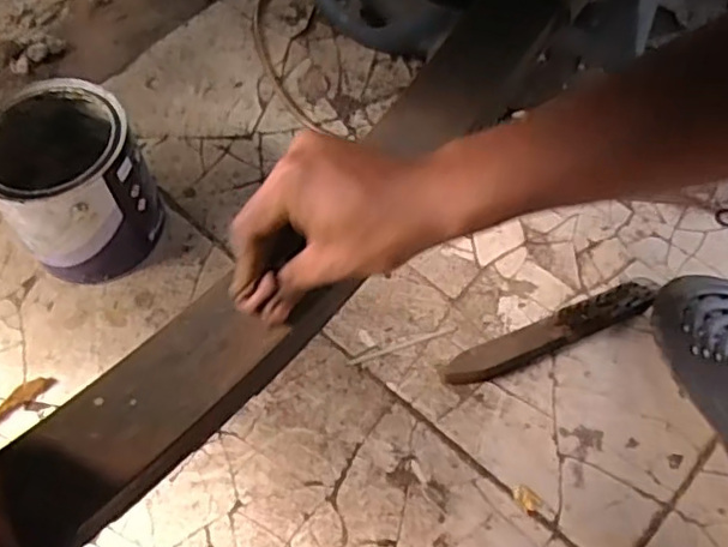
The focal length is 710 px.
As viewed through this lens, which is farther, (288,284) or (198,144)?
(198,144)

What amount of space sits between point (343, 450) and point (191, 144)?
0.41 meters

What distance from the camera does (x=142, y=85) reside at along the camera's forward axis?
89.9 cm

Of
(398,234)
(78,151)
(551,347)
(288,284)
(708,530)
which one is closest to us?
(398,234)

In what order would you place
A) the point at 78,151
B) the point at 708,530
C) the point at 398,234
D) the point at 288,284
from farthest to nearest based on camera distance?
the point at 78,151
the point at 708,530
the point at 288,284
the point at 398,234

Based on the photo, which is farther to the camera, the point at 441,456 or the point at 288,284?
the point at 441,456

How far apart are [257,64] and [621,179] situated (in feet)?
2.02

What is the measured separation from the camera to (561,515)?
0.63 metres

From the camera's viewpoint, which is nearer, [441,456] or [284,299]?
[284,299]

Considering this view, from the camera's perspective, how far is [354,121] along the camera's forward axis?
868 millimetres

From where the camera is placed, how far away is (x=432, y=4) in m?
0.86

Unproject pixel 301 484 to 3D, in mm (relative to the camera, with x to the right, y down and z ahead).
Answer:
(-58, 195, 653)

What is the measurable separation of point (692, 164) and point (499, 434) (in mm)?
365

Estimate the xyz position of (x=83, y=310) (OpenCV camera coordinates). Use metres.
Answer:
(-0.298, 0.039, 0.739)

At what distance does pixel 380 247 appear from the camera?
0.39 meters

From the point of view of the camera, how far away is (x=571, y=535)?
2.044 feet

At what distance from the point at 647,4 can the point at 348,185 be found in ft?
2.17

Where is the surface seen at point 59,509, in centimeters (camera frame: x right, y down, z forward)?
(-15.1, 11.7, 34.5)

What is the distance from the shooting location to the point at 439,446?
668 mm

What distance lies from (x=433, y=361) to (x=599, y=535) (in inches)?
8.34

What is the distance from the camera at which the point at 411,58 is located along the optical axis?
36.01 inches

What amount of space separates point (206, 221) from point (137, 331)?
150 mm

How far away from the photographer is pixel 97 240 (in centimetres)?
69.2
